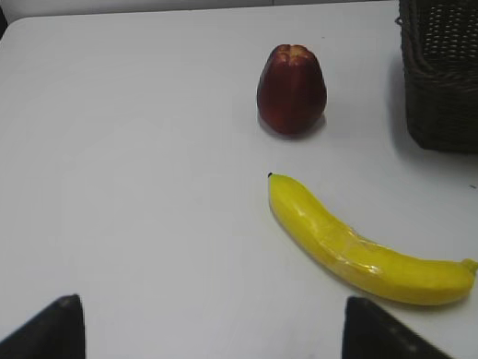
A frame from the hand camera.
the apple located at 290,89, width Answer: Around 7.2 centimeters
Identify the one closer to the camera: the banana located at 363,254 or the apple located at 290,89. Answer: The banana
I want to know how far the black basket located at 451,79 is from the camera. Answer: Around 39.5 centimeters
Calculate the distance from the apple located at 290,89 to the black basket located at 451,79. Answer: Around 14.2 centimeters
